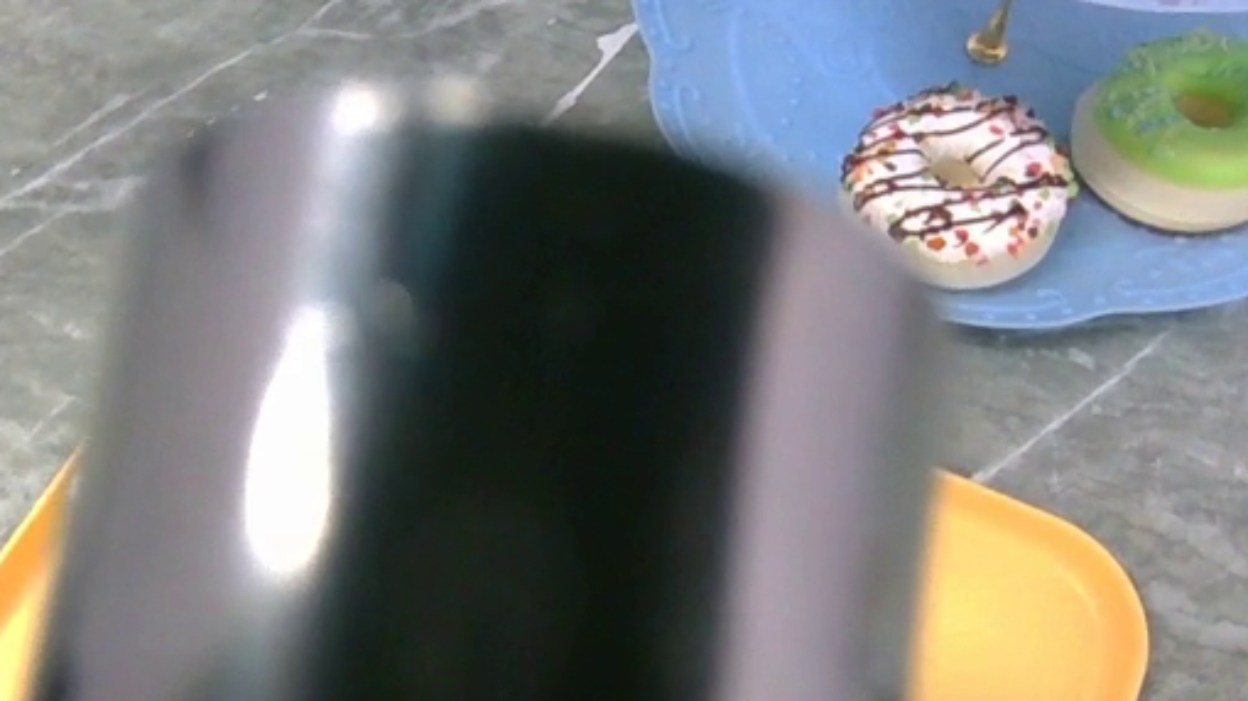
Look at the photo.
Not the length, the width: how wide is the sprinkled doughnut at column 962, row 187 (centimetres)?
6.7 cm
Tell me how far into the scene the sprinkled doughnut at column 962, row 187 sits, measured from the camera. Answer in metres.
0.328 m
